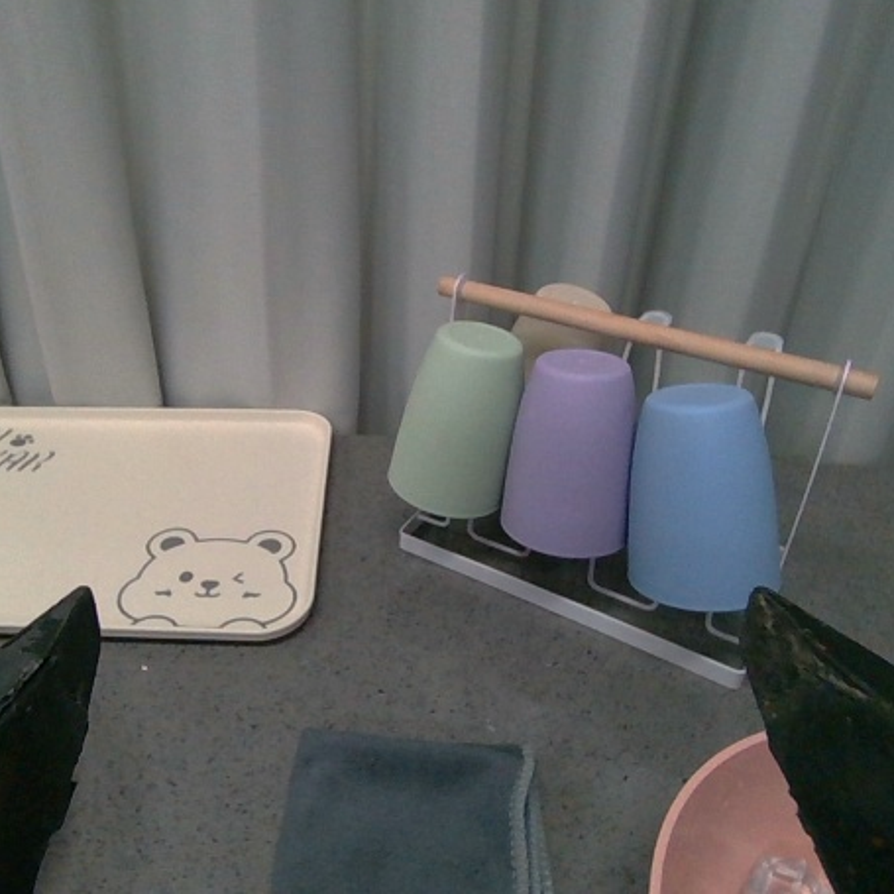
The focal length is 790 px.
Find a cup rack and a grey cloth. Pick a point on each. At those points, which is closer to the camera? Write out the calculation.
Cup rack: at (590, 594), depth ≈ 49.2 cm
Grey cloth: at (390, 814), depth ≈ 36.4 cm
Comparison: 36.4 < 49.2
Closer to the camera: grey cloth
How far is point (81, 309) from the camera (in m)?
0.649
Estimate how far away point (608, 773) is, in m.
0.392
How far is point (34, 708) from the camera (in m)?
0.082
